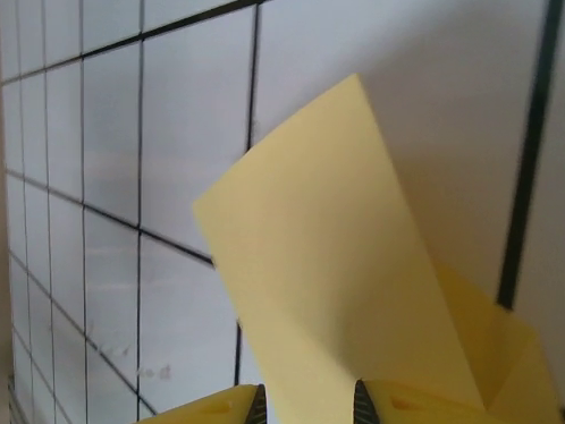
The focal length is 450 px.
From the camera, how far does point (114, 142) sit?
27.3 centimetres

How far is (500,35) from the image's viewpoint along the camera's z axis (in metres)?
0.096

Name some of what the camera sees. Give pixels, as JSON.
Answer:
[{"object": "paper", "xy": [325, 259]}]

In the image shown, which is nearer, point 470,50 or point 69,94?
point 470,50

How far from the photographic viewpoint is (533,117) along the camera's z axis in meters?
0.091

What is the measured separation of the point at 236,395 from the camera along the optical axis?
0.081 meters

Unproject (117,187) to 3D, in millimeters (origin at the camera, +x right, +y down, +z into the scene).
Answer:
(-98, -14, 272)

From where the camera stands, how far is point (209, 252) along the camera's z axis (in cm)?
19.3

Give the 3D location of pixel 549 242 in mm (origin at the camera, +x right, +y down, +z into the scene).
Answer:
(54, 6, 88)

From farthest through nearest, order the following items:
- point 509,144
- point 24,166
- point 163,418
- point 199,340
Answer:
point 24,166, point 199,340, point 509,144, point 163,418

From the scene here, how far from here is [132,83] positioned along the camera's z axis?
248 millimetres

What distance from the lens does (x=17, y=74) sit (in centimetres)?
47.3

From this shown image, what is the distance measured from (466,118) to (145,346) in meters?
0.214

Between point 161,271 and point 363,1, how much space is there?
161 millimetres

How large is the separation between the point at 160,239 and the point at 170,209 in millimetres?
20

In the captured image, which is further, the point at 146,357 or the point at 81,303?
the point at 81,303

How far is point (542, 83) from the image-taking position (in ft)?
0.292

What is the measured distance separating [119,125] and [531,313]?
23.9cm
